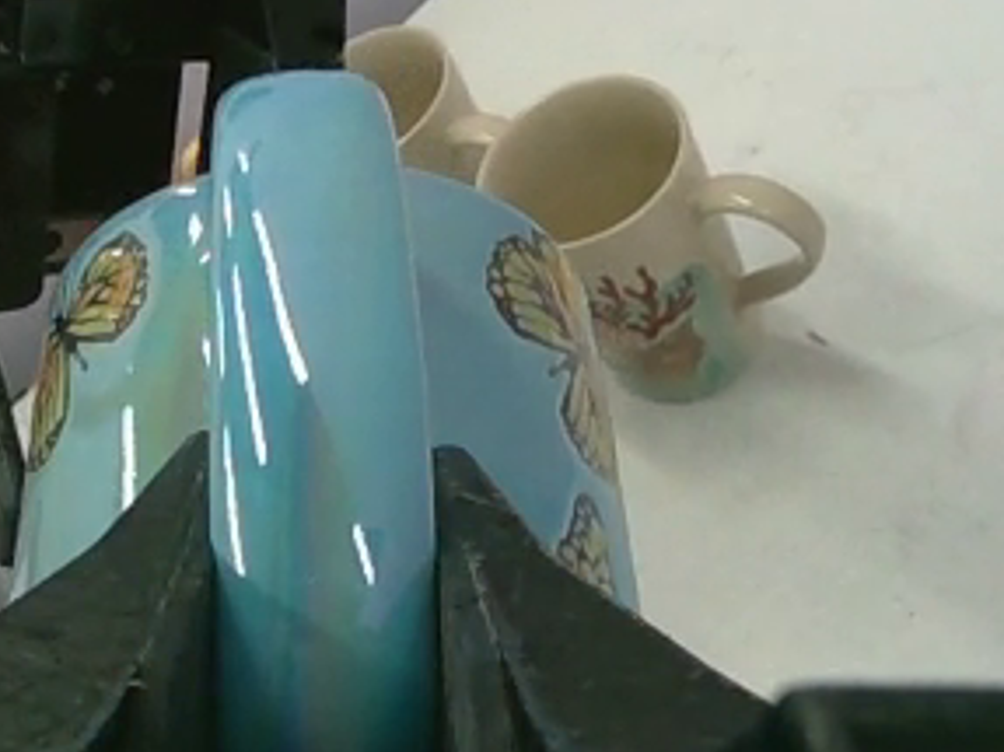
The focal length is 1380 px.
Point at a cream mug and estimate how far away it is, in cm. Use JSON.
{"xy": [599, 162], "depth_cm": 61.3}
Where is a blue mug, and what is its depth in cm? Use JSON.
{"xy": [330, 306], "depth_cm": 12.3}
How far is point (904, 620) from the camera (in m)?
0.531
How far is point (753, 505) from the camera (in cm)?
59.1
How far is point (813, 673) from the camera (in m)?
0.536
